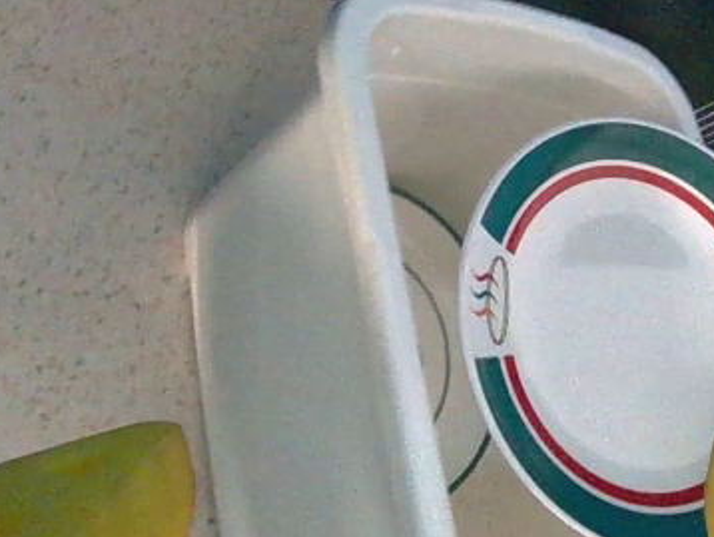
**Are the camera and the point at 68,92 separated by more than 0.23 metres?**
yep

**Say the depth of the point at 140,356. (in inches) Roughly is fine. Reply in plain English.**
The estimated depth of the point at 140,356 from the camera is 15 inches.

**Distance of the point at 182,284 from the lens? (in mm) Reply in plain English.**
The point at 182,284 has a depth from the camera of 399 millimetres.

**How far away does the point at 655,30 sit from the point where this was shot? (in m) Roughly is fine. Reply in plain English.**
The camera is separated from the point at 655,30 by 0.57 metres.

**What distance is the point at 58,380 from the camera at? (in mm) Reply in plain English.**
The distance between the lens and the point at 58,380 is 355 millimetres.

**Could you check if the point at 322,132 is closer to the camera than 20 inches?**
yep

